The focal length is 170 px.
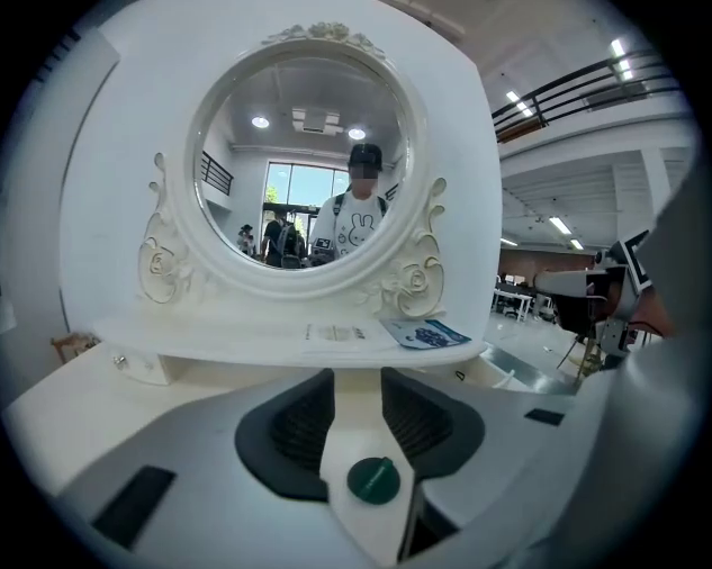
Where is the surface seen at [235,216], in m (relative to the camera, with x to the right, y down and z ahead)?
(-2.883, -1.629, 3.390)

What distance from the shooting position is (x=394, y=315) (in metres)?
0.345

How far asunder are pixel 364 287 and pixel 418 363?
0.163m

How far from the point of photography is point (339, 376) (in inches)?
11.65

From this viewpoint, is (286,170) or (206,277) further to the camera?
(286,170)

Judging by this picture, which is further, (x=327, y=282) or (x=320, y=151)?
(x=320, y=151)

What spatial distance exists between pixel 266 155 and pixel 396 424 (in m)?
5.195

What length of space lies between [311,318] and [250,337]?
0.110 meters

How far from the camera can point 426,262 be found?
1.124 feet

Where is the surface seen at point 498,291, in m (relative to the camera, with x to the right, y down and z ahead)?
(4.026, 0.221, 3.982)

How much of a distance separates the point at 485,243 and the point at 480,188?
0.174 meters

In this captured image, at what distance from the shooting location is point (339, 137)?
3.603 meters

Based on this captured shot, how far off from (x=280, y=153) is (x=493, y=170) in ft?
15.968

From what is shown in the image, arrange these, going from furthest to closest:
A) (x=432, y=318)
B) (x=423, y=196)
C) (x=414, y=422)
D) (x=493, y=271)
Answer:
(x=493, y=271) > (x=432, y=318) > (x=423, y=196) > (x=414, y=422)

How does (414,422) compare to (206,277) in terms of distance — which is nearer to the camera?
(414,422)

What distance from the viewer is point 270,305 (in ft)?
0.930

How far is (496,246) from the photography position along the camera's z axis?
18.48 inches

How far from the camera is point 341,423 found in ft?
0.646

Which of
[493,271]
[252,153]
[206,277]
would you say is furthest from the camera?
[252,153]

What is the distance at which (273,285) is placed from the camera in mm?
272

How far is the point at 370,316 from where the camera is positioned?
0.334 meters

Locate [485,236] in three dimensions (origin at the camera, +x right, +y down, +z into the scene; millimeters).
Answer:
(404, -148, 446)

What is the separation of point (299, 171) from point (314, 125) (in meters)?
1.288
